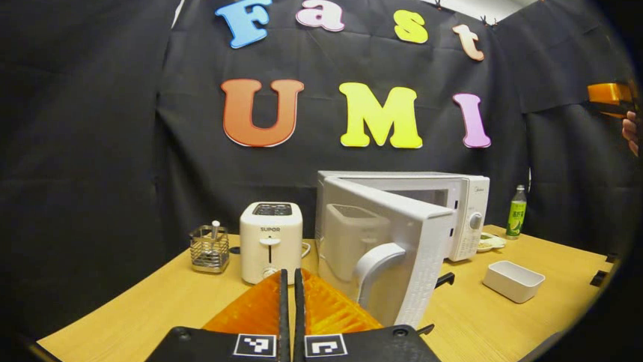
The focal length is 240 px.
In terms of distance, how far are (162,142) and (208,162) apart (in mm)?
203

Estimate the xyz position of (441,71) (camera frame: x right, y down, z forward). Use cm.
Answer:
(55.5, -53.8, 87.6)

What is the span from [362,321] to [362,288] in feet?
0.27

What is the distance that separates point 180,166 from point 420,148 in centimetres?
90.7

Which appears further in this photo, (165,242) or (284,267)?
(165,242)

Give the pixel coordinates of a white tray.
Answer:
(513,280)

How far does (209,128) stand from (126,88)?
35.3 centimetres

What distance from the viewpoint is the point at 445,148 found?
0.88 meters

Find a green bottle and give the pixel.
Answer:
(516, 211)

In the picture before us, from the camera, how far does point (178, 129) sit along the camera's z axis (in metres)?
0.74

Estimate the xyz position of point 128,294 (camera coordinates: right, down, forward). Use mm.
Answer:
(-314, 227, 261)

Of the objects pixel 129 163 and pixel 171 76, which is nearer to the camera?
pixel 129 163

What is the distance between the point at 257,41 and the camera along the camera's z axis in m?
0.80

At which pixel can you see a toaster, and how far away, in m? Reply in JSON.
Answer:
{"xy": [270, 252], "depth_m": 0.406}

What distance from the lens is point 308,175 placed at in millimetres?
834

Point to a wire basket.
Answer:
[209,247]

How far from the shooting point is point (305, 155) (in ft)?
2.73

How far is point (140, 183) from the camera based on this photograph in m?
0.65

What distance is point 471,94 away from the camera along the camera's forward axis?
88.2 centimetres

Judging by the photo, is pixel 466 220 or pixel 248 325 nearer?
pixel 248 325

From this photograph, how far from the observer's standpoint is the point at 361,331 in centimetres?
7.3
